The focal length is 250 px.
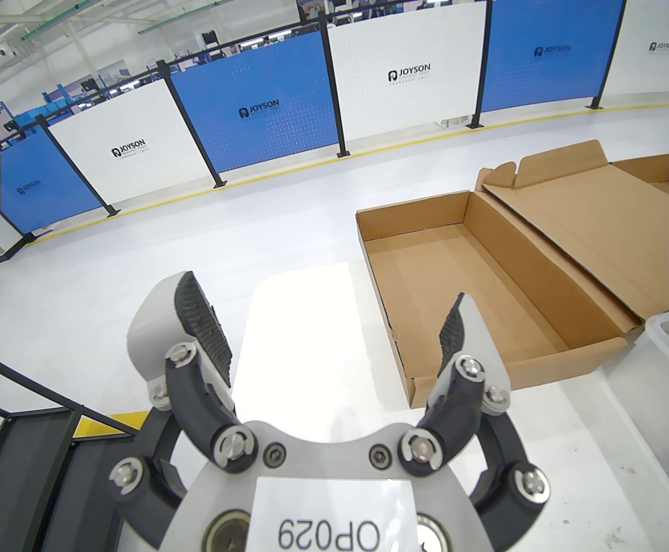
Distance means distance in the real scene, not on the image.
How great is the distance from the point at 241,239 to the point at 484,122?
266.8 cm

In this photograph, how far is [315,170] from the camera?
7.771ft

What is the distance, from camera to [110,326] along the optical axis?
4.771 ft

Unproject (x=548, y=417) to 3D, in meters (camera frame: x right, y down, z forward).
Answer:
(0.227, 0.139, 0.235)

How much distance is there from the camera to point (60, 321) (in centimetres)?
157.6

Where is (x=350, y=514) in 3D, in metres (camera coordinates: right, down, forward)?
(0.006, 0.049, 0.050)

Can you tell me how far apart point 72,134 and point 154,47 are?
145.2 centimetres

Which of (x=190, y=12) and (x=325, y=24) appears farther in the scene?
(x=190, y=12)

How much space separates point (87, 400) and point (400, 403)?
1.577 m

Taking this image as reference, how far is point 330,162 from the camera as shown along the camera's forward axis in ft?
7.938

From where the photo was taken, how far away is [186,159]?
240.1 centimetres

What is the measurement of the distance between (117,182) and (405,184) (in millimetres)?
2806

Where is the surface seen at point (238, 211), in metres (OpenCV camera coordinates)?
(-0.707, -0.569, 2.090)

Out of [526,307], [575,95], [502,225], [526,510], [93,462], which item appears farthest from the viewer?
[575,95]

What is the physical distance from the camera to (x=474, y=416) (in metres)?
0.069

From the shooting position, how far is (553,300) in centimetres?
29.2

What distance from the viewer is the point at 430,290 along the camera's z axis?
0.371 m

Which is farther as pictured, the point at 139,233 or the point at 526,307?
the point at 139,233

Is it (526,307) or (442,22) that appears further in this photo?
(442,22)

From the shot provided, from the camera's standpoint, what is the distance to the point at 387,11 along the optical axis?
72.41 inches

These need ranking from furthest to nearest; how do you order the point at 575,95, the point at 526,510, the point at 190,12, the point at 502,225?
1. the point at 190,12
2. the point at 575,95
3. the point at 502,225
4. the point at 526,510

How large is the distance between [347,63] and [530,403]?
2660 mm

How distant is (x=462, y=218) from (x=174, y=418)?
1.670 feet
